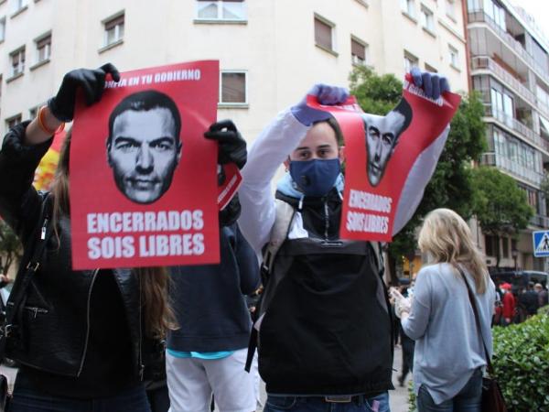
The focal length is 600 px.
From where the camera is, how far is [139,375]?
2241 millimetres

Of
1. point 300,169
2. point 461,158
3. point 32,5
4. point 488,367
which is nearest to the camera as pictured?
point 300,169

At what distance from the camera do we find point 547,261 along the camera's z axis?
55.0 ft

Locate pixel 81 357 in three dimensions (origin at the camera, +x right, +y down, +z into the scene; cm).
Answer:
(-68, 54, 211)

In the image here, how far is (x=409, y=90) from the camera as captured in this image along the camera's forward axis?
261 cm

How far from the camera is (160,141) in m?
2.06

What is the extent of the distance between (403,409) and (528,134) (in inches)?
1506

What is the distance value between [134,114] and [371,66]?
21607 millimetres

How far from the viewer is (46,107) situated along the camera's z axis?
2026mm

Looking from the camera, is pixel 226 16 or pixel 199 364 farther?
pixel 226 16

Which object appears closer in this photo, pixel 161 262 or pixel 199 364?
pixel 161 262

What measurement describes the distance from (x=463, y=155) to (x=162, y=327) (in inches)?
739

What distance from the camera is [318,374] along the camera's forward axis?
2273mm

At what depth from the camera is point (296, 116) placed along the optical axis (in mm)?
2266

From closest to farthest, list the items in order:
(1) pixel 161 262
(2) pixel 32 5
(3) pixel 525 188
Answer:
(1) pixel 161 262, (2) pixel 32 5, (3) pixel 525 188

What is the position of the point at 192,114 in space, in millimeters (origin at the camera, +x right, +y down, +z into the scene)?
(-281, -312, 2058)

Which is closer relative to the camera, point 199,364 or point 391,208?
point 391,208

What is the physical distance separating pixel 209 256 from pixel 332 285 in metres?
0.59

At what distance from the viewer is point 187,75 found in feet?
6.80

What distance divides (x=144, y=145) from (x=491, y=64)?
123ft

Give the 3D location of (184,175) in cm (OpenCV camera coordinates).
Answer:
(-31, -10, 204)

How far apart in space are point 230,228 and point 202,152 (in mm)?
1568

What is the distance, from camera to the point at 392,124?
261 cm
